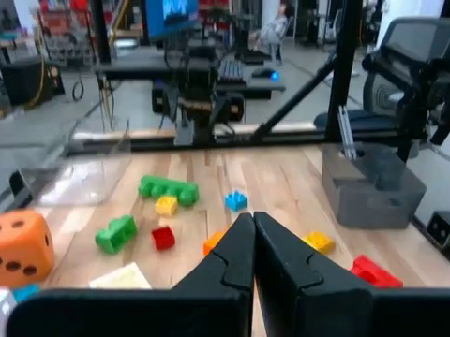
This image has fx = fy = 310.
Does aligning the hand with the orange die at x=11, y=243 involve moving right? -> no
Does aligning the hand with the yellow brick at x=318, y=237 involve moving right? -> yes
For the orange die at x=11, y=243, give the up-or-down offset from the gripper's boresight in the wrist image. Roughly is fine. -> Roughly 0.17m down.
